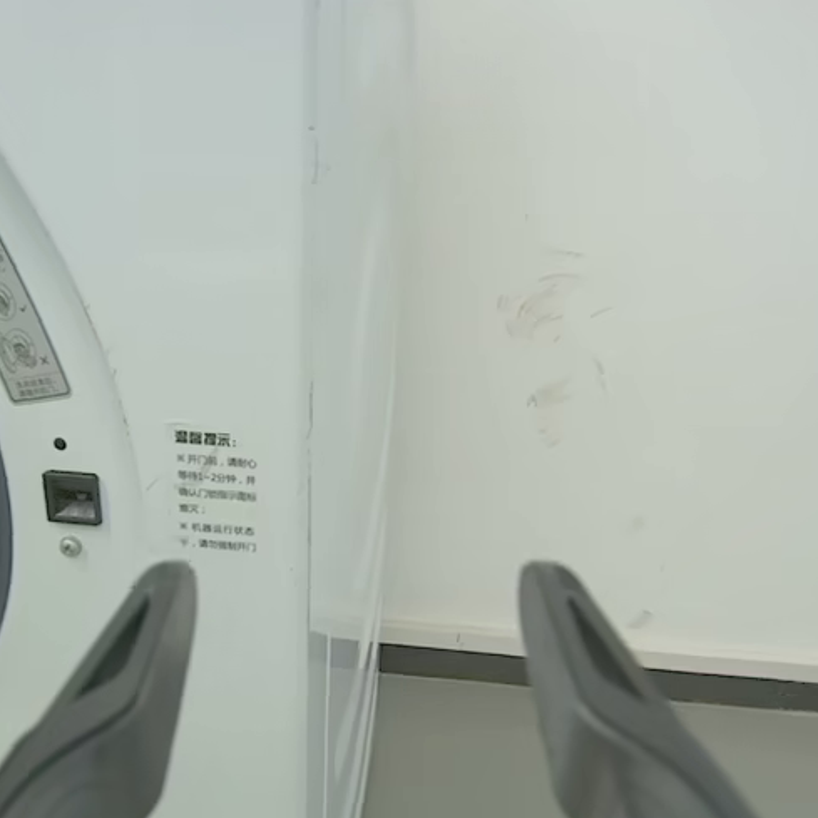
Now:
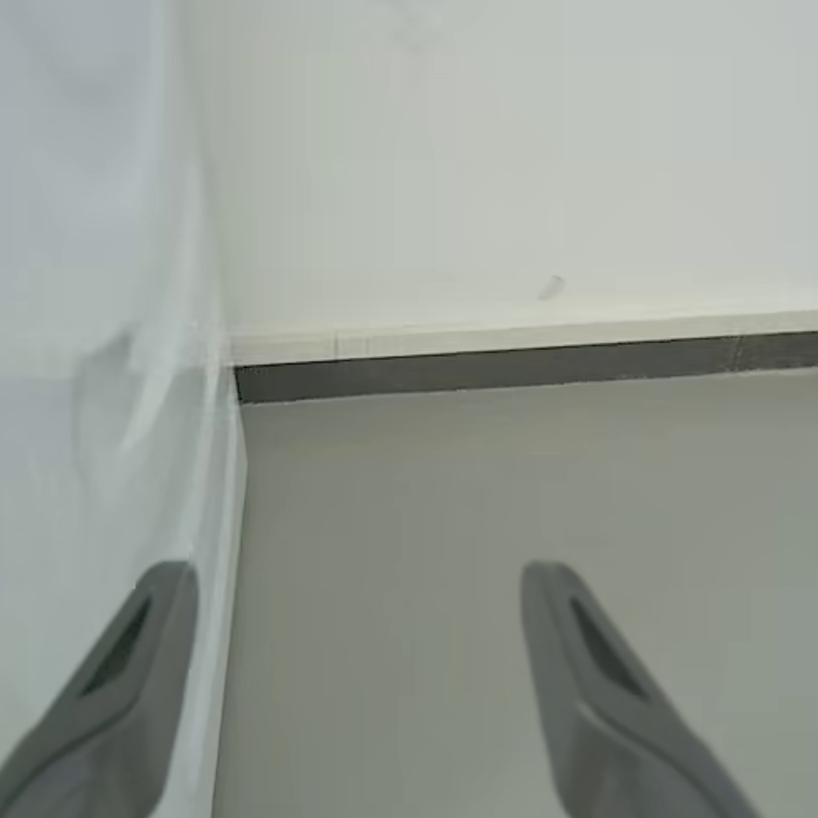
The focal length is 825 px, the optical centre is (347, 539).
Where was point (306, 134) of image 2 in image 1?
[465, 485]
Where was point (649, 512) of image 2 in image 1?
out of view
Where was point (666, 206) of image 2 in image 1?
[742, 573]
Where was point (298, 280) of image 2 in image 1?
[440, 584]
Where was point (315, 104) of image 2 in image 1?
[475, 467]
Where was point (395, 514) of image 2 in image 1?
[497, 789]
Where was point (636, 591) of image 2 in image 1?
out of view
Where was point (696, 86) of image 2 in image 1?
[770, 491]
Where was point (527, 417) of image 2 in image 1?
hidden
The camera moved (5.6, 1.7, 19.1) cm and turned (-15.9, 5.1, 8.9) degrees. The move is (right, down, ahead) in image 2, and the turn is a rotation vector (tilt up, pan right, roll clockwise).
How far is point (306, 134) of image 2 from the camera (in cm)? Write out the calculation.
In image 1: (465, 485)
Lens distortion: small
Without the rotation = (465, 485) rotated by (15.9, -5.1, -8.9) degrees = (367, 234)
Shift in y = 234 - 134 = 100 px
Pixels from centre = 234 - 539 = -305 px
Depth = (focal length × move down - pixels from centre × move ahead) / shift = (825 × 1.7 - (-305) × 19.1) / 100 = (1402.5 - (-5825.5)) / 100 = 7228 / 100 = 72.3 cm
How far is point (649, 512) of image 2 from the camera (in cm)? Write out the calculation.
In image 1: out of view, so can't triangulate
Estimated depth ≈ 70.2 cm
